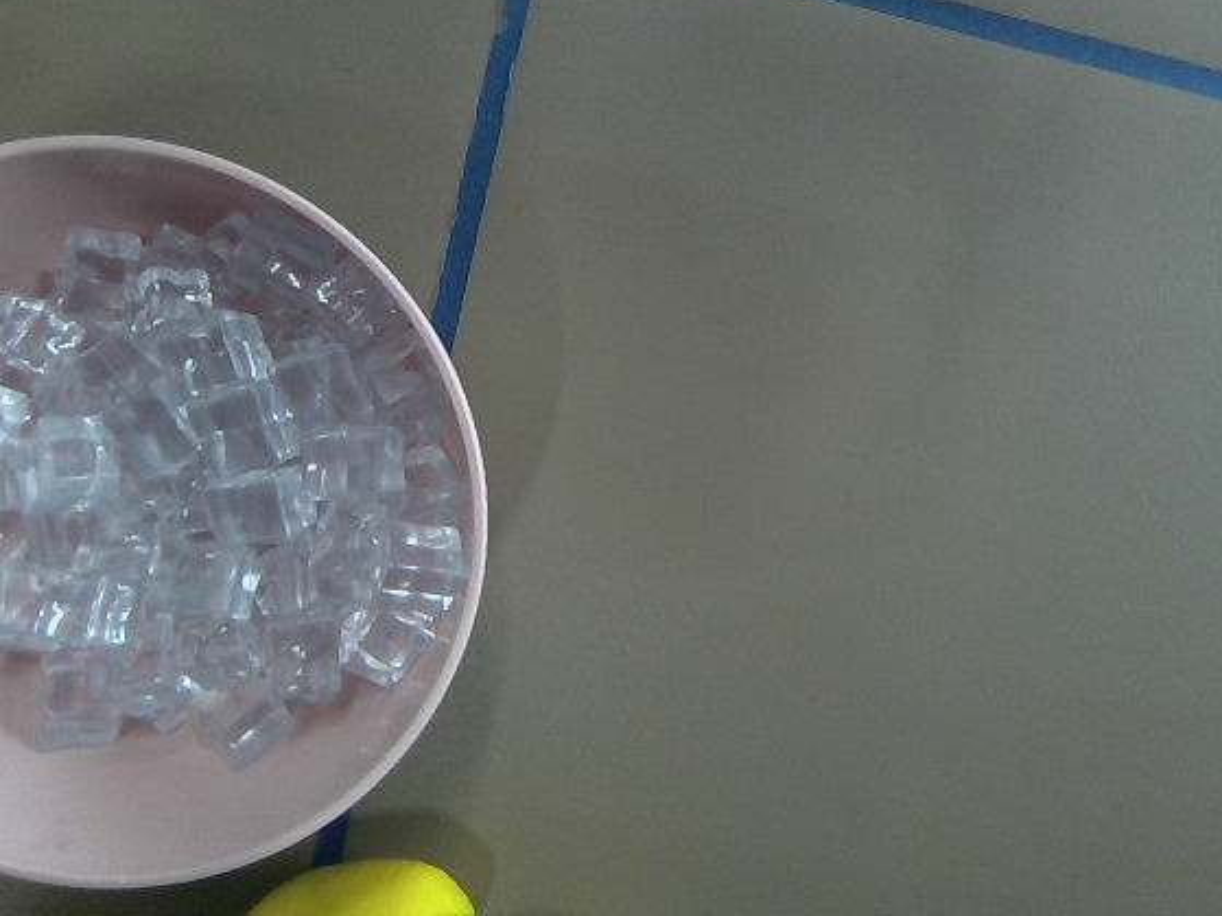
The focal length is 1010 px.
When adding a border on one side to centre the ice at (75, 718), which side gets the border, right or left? left
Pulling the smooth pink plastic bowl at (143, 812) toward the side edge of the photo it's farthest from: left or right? right
